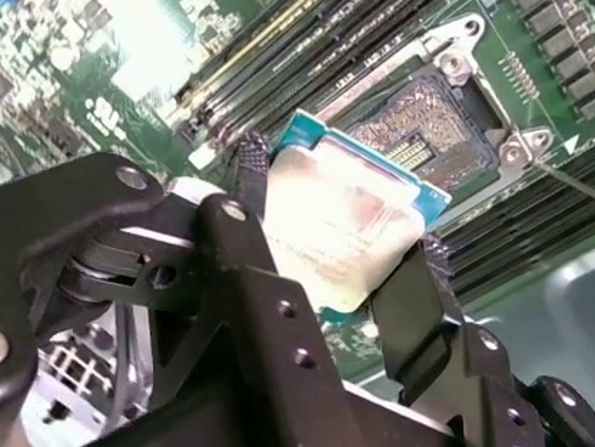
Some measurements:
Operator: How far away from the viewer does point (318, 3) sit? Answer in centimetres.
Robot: Point (318, 3) sits about 21.2 centimetres away.
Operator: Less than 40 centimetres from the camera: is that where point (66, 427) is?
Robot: yep
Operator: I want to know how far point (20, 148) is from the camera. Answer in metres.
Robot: 0.250 metres.
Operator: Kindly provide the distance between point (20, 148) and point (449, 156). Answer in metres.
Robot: Close to 0.185 metres.
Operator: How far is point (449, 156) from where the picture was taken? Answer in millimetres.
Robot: Close to 238 millimetres.
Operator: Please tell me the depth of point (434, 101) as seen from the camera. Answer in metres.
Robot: I'd estimate 0.227 metres.
